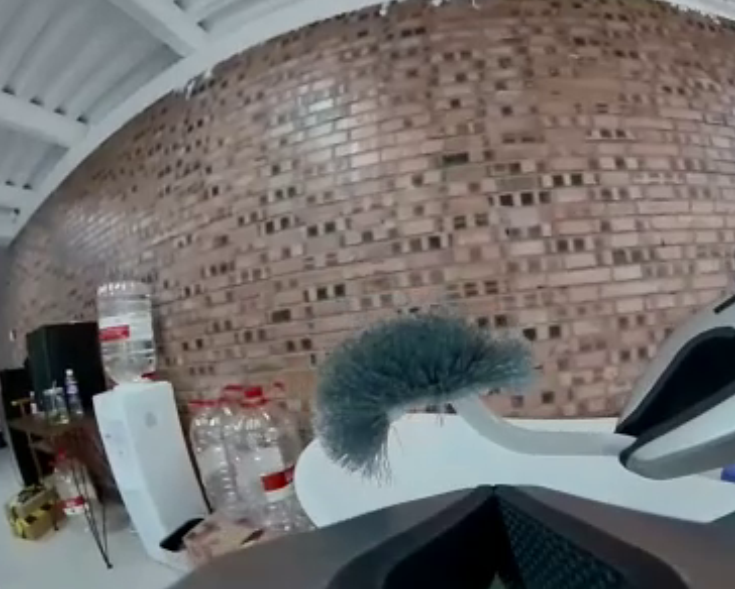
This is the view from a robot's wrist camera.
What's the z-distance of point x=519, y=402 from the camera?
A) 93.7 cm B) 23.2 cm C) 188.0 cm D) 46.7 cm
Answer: A
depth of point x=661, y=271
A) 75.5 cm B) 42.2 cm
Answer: A
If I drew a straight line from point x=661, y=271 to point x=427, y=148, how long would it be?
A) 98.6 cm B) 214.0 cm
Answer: A
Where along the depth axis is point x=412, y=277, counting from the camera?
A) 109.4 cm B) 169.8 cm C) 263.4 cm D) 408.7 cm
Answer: A
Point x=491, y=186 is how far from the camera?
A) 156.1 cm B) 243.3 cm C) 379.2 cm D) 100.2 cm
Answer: D
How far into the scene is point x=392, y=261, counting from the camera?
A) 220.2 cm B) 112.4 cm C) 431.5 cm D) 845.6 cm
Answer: B
